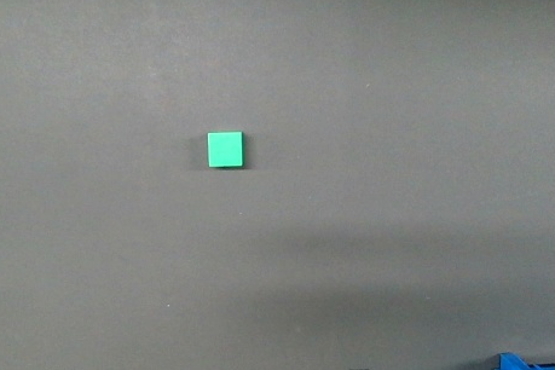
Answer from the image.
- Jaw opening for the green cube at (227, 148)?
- 3.6 cm
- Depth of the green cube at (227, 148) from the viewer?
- 49.5 cm
